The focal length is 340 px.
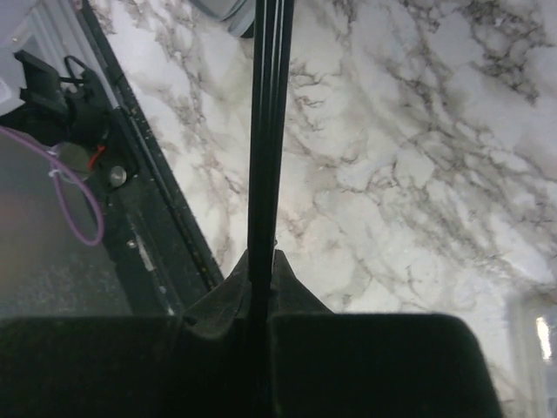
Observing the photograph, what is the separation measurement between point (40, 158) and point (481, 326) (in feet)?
2.21

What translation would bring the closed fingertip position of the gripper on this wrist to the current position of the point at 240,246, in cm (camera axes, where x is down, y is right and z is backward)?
(2.4, -4.4, -27.5)

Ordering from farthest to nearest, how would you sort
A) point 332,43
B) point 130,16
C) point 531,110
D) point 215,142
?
1. point 130,16
2. point 215,142
3. point 332,43
4. point 531,110

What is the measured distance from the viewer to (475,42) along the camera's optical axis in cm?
34.0

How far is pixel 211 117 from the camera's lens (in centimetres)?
45.0

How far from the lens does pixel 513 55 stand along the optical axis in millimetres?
327

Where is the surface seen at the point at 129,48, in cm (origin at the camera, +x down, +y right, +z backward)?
(-24.6, -22.9, -51.2)

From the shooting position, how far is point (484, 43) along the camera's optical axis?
33.7 centimetres

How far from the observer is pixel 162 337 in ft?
0.11

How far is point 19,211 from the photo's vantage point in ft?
1.91

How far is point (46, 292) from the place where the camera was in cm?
54.7

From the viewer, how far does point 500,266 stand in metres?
0.32

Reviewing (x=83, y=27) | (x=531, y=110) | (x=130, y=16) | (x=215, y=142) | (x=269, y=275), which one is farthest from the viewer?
(x=83, y=27)

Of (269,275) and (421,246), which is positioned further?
(421,246)

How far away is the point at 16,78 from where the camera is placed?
1.222ft

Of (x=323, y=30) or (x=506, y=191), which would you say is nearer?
(x=506, y=191)

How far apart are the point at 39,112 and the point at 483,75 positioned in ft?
1.62

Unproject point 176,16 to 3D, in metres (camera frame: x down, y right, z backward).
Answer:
(-0.276, -0.149, -0.482)

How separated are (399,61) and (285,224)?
219 mm

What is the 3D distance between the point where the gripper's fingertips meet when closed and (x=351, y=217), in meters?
0.24

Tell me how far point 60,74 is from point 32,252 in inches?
11.83

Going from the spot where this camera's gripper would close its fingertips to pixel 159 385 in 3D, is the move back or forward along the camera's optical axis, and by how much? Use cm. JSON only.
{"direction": "back", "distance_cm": 11.5}

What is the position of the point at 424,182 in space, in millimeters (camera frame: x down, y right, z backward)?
(-29, 148, -351)

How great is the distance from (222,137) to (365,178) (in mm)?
192

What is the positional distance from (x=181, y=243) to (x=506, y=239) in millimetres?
374

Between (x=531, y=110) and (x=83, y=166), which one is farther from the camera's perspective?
(x=83, y=166)

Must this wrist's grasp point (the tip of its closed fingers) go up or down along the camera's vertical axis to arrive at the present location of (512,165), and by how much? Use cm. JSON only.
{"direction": "up", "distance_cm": 6.2}
